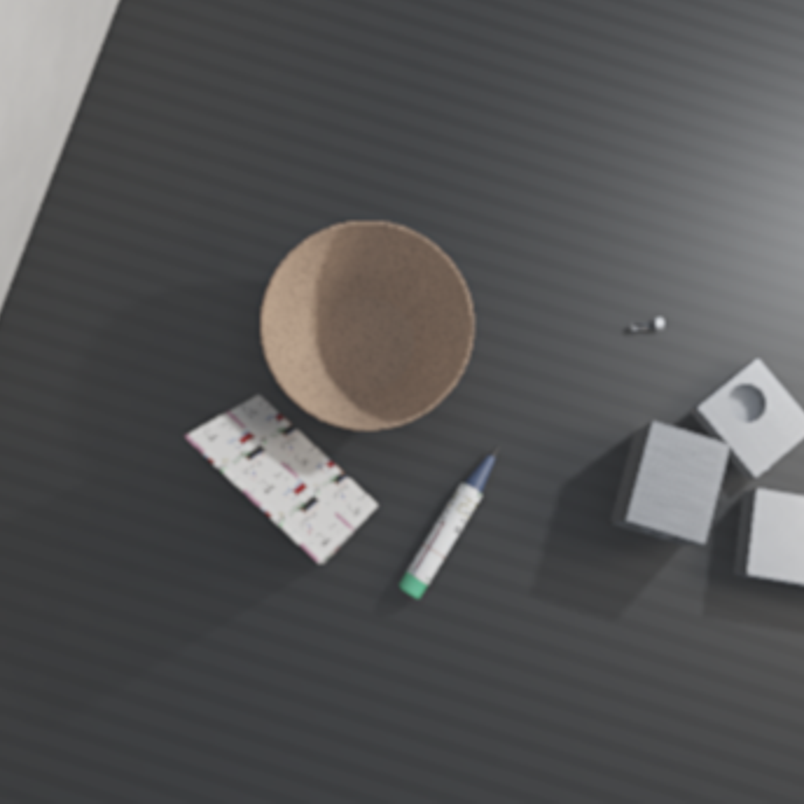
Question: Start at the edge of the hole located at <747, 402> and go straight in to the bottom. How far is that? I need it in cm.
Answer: 1.6

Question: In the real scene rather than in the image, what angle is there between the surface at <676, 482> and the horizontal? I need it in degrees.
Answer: 0

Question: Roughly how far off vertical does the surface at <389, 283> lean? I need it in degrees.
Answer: 42

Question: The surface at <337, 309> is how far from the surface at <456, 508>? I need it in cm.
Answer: 18.9

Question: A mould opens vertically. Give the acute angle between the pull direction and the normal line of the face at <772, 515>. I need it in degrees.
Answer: 0

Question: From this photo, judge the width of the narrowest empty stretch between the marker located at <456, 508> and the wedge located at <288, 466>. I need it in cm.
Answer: 4.9

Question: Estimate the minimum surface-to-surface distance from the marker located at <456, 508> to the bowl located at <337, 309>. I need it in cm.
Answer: 7.3

